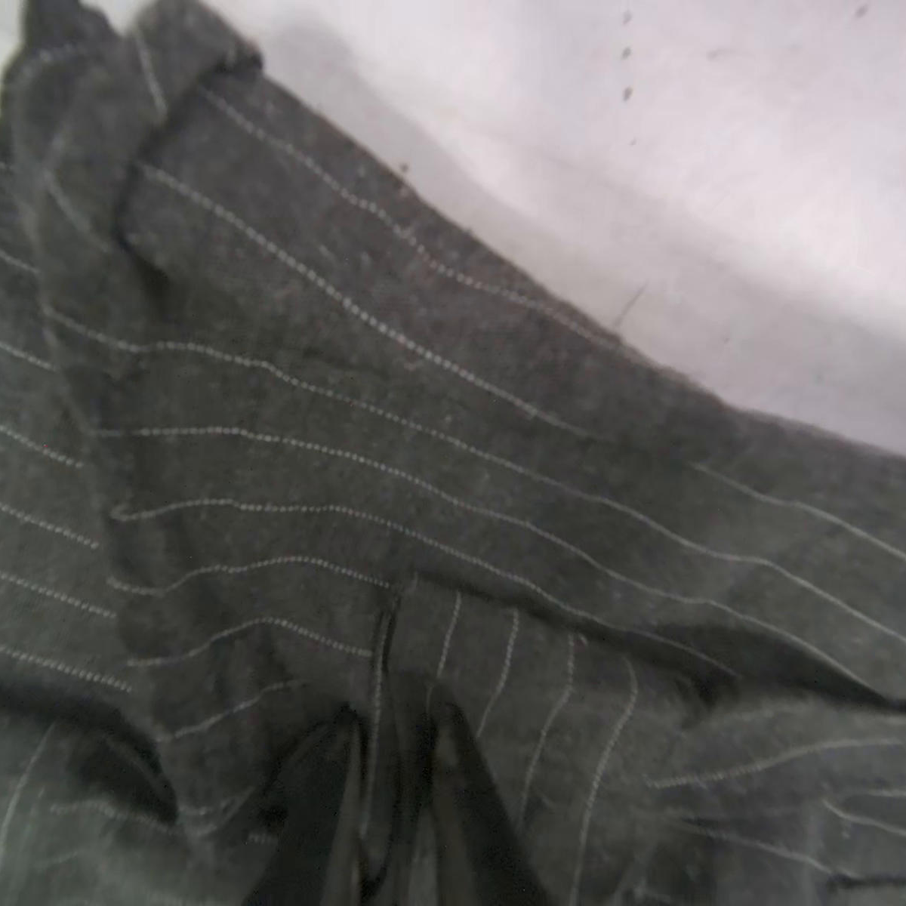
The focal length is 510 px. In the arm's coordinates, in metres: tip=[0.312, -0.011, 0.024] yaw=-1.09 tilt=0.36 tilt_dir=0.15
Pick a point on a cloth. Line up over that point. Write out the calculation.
Cloth: pixel (257, 469)
Going straight down, the gripper lands at: (401, 742)
Gap right in the image ≈ -0.023 m
Gap up in the image ≈ 0.048 m
Image right, in the arm's axes = (cos(yaw), sin(yaw)) = (cos(-1.09), sin(-1.09)) = (0.462, -0.887)
Image up, in the arm's axes = (-sin(yaw), cos(yaw)) = (0.887, 0.462)
Move = gap right × image right + gap up × image up = -0.023 × (0.462, -0.887) + 0.048 × (0.887, 0.462) = (0.032, 0.043) m
New position = tip + move = (0.312, -0.011) + (0.032, 0.043) = (0.344, 0.032) m
Distance to move = √(0.032² + 0.043²) = 0.054 m
Lined up already (within 0.02 m)? 0.054 ≥ 0.02, so no
